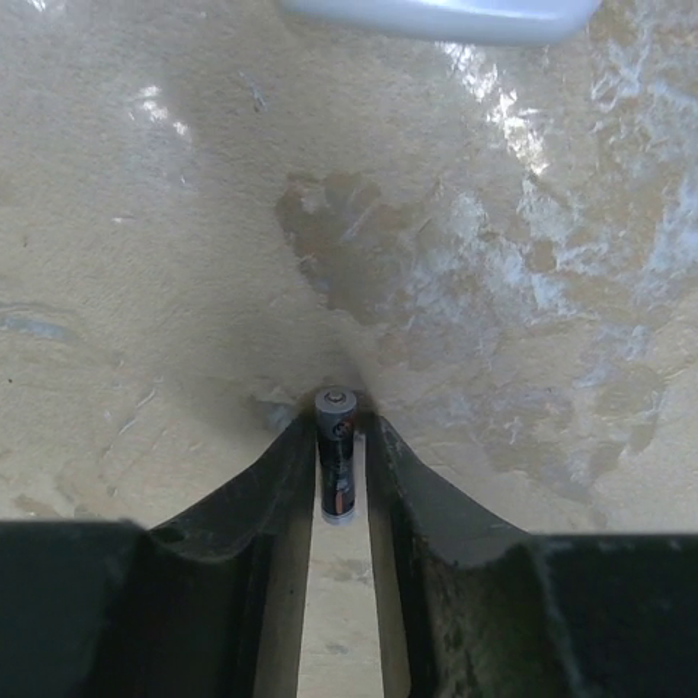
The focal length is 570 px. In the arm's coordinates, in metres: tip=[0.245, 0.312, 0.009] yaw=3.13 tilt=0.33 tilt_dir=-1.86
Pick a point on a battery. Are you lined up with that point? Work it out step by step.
Battery: at (335, 403)
Spot straight below the gripper: (336, 426)
Error right in the picture ≈ 0.000 m
Error up in the picture ≈ 0.010 m
Picture right, in the arm's axes = (cos(yaw), sin(yaw)) = (cos(3.13), sin(3.13)) = (-1.000, 0.012)
Picture up, in the arm's axes = (-sin(yaw), cos(yaw)) = (-0.012, -1.000)
Move = error right × picture right + error up × picture up = 0.000 × (-1.000, 0.012) + 0.010 × (-0.012, -1.000) = (0.000, -0.010) m
Goal = tip + move = (0.245, 0.312) + (0.000, -0.010) = (0.245, 0.302) m
Length of the move = √(0.000² + (-0.010)²) = 0.010 m
Lined up (within 0.02 m)? 0.010 < 0.02, so yes
